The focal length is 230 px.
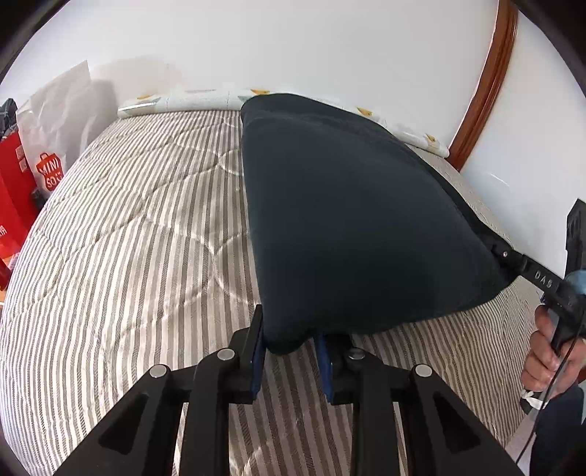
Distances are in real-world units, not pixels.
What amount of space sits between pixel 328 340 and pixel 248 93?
46.9 centimetres

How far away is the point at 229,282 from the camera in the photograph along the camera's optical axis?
0.160m

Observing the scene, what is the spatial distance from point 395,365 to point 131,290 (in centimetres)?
20.5

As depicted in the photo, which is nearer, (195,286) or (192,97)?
(195,286)

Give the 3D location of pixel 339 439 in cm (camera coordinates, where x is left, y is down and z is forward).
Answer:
(-3.1, 11.6, 10.4)

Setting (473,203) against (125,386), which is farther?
(473,203)

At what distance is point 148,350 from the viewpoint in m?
0.115

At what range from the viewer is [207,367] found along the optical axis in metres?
0.068

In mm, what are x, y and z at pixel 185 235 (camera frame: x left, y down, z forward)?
(89, -16, 177)

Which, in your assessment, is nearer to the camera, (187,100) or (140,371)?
(140,371)

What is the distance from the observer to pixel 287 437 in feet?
0.333

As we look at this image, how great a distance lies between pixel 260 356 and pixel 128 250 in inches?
5.89

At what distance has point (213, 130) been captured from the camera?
0.311m

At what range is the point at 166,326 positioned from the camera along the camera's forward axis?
129 millimetres

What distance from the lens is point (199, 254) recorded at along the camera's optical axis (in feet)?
0.554

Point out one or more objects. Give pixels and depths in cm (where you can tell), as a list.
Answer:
- striped bed [128,238]: 16.2 cm
- dark navy garment [348,205]

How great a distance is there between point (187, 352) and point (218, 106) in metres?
0.439

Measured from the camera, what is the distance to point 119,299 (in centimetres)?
12.9
